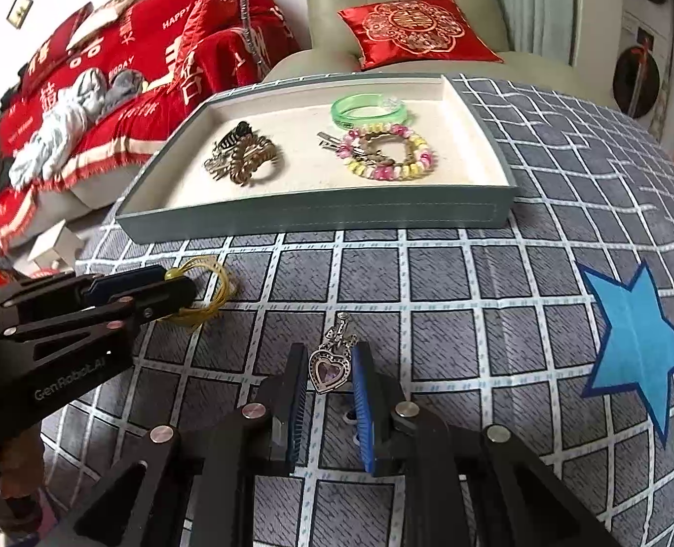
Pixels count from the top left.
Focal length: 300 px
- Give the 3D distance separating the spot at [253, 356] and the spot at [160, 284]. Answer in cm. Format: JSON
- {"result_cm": 6.3}
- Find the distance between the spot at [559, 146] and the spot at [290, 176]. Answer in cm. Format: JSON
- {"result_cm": 27.0}
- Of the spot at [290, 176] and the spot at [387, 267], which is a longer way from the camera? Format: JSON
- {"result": "spot at [290, 176]"}
